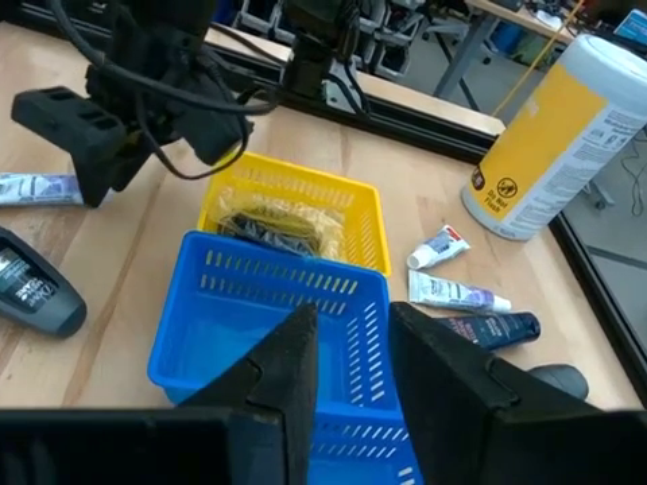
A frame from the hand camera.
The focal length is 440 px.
Along the approach direction, how far must the gripper still advance to reach the small white tube at x=446, y=244?
33.8 cm
Would the blue bin at x=240, y=284 remain out ahead of the end effector after it moves 8 cm forward? Yes or no?
yes
How far should you strafe to line up with the small white tube at x=446, y=244?
13.4 cm right
I need to line up with the blue bin at x=240, y=284. How far sideways?
6.4 cm left
